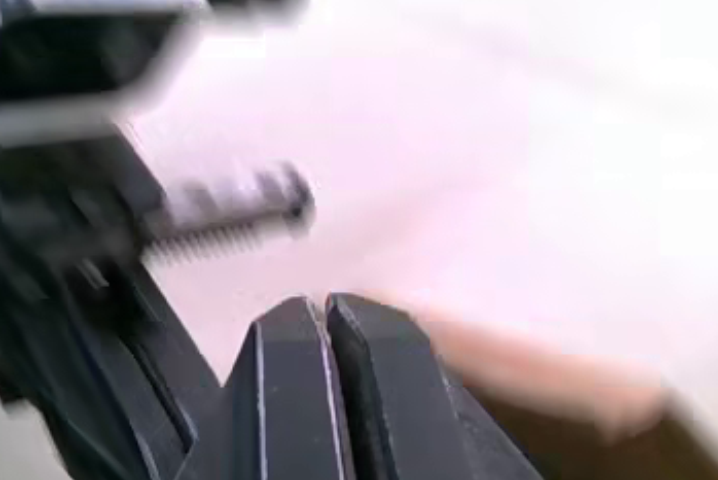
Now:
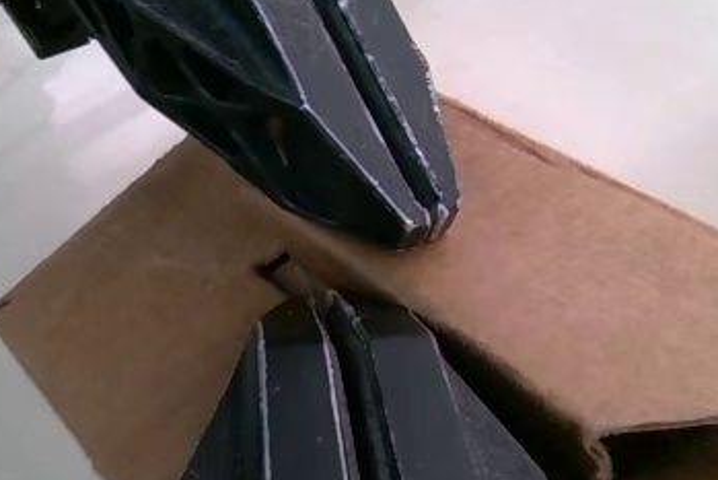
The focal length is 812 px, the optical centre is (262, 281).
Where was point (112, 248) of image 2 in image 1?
out of view
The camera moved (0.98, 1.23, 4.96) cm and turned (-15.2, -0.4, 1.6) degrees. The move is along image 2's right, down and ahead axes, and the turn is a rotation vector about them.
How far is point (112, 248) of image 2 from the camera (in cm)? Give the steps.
Match in image 1: out of view, so can't triangulate
Estimated depth: about 12.6 cm
